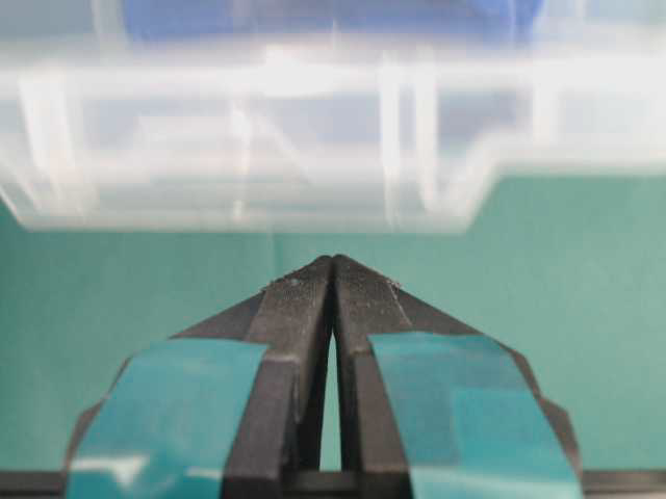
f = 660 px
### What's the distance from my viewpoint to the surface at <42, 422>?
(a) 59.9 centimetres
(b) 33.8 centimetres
(b) 33.8 centimetres

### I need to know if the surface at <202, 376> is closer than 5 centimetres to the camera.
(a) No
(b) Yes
(a) No

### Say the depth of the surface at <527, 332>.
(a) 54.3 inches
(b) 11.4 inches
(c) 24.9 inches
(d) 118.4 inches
(b) 11.4 inches

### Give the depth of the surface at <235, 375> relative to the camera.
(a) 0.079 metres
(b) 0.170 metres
(a) 0.079 metres

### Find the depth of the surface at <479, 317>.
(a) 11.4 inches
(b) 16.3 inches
(a) 11.4 inches

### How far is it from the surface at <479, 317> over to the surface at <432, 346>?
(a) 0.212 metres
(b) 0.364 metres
(a) 0.212 metres

